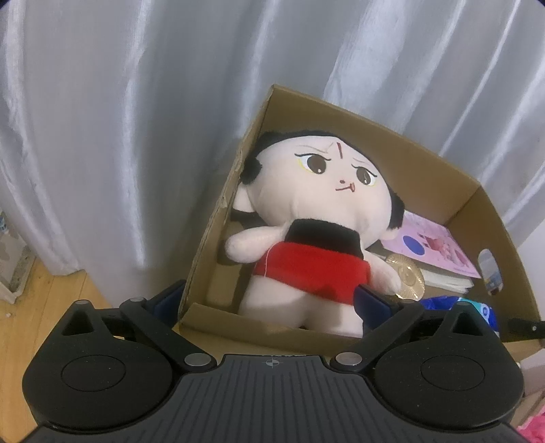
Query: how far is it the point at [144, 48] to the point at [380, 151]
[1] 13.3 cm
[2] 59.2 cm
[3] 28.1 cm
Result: [3]
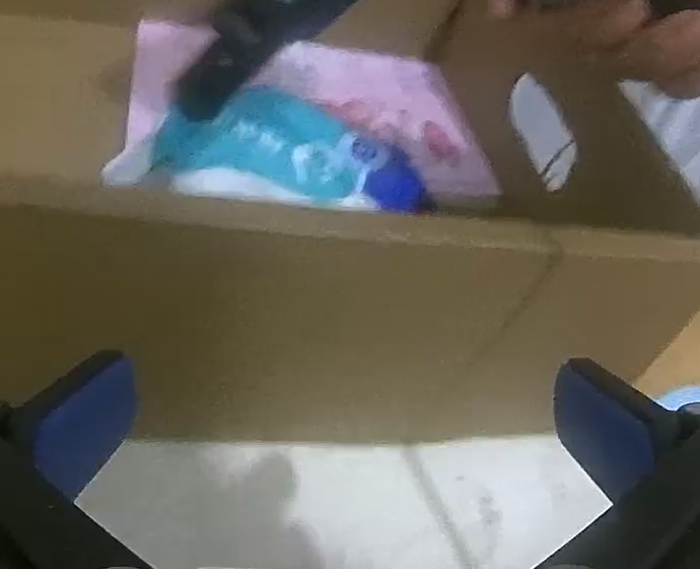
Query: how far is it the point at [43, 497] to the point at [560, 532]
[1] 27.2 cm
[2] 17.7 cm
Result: [1]
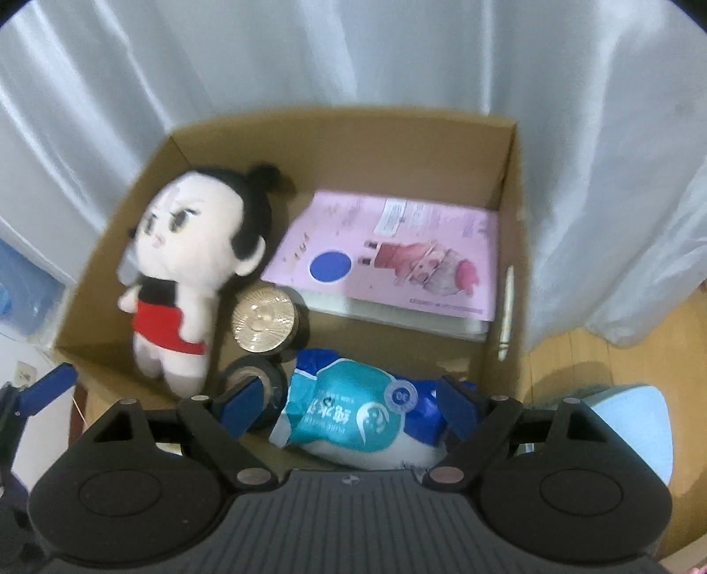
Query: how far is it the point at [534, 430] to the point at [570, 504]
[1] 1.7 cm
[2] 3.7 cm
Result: [2]
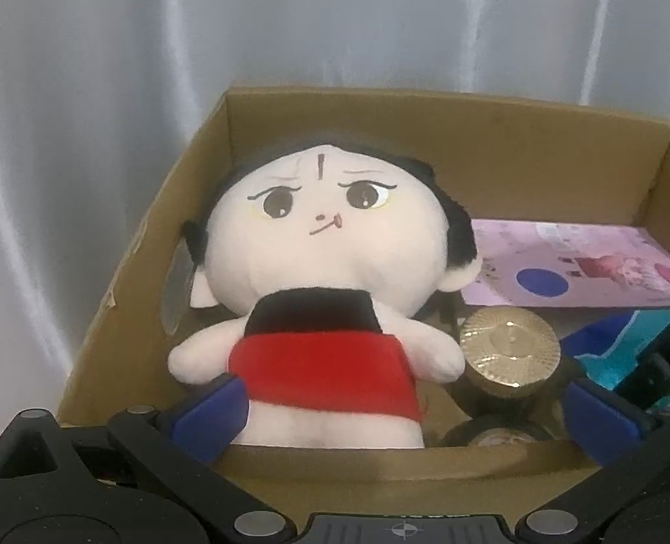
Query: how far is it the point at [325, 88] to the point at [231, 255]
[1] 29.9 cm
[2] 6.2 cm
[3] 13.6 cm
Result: [3]
